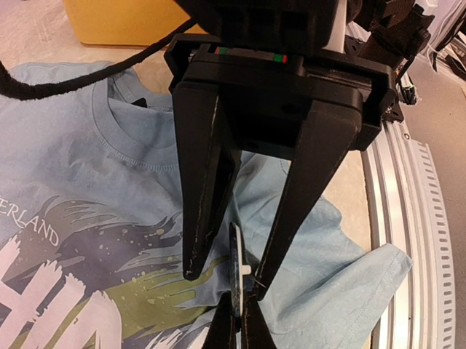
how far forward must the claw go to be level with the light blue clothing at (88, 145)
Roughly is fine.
147 mm
